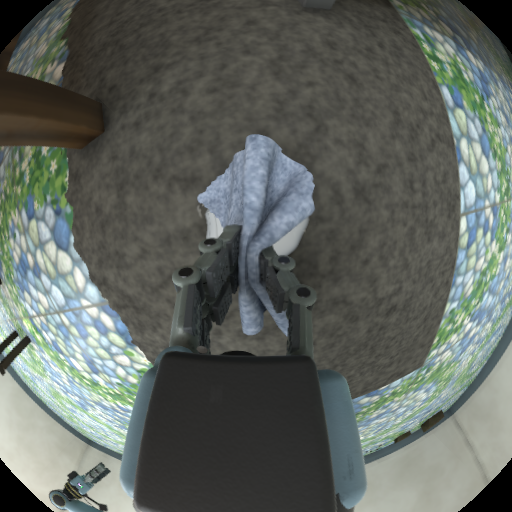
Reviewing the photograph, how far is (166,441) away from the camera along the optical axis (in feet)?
0.061

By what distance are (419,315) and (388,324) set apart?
81mm

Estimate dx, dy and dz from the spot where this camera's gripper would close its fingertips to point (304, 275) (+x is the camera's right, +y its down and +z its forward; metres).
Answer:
(0.063, 0.023, 0.082)

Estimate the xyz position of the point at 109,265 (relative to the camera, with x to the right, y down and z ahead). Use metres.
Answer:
(-0.203, 0.013, 0.220)

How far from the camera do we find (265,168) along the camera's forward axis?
0.121m

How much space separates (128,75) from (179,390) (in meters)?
0.311

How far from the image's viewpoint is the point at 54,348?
30.5cm

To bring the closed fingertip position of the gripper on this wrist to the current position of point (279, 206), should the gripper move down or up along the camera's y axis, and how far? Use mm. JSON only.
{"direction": "up", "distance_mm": 33}

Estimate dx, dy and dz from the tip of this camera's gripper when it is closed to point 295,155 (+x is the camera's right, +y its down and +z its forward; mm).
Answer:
(46, -104, 36)

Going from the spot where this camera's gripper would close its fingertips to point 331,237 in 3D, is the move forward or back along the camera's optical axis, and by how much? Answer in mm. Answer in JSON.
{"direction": "forward", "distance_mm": 67}

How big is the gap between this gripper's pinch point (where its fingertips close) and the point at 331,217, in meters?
0.115

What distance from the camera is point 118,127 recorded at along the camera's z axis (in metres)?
0.160

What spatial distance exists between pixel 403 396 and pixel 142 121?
35.11 inches

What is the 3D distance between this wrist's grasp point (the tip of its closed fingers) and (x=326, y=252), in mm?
114

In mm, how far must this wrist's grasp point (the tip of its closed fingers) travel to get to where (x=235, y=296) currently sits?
105

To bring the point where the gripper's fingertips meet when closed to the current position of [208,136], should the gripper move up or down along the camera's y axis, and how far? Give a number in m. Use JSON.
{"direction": "up", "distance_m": 0.124}

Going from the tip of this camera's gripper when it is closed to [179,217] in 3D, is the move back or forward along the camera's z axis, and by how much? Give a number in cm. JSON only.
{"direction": "forward", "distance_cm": 5.6}

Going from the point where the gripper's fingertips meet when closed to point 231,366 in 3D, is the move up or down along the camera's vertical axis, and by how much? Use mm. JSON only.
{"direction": "down", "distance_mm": 20}

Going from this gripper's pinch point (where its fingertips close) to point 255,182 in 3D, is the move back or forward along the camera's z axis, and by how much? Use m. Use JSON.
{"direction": "back", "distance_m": 0.025}

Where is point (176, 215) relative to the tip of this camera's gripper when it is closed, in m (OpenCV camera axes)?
(-0.082, -0.045, 0.055)
